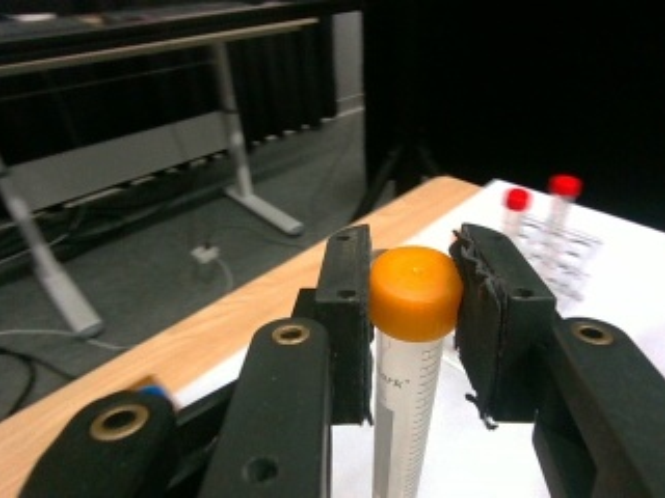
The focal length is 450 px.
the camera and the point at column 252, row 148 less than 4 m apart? yes
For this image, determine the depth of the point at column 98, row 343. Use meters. 1.33 m
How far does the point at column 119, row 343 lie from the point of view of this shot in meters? 1.32 m
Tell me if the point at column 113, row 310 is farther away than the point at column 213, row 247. no
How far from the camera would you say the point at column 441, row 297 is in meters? 0.08 m
